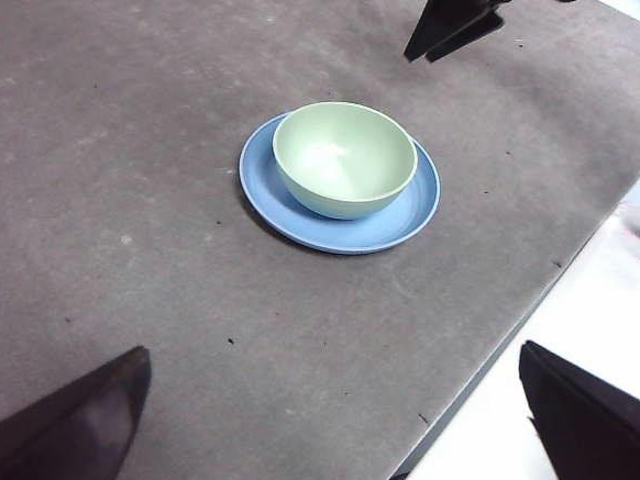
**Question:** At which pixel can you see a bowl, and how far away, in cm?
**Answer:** (344, 158), 52.4 cm

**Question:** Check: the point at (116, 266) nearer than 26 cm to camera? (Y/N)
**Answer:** N

